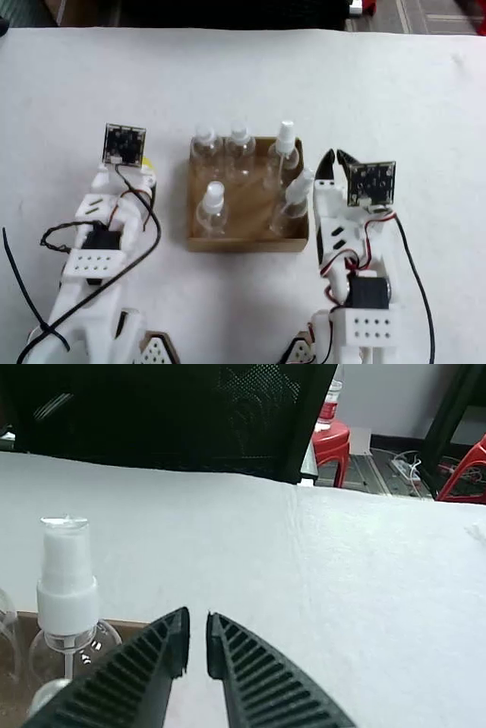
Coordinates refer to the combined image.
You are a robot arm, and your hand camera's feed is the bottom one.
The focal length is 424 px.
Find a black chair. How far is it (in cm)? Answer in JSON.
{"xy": [174, 404], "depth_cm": 58.8}
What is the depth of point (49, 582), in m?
0.16
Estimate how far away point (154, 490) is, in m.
0.44
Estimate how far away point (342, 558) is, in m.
0.40
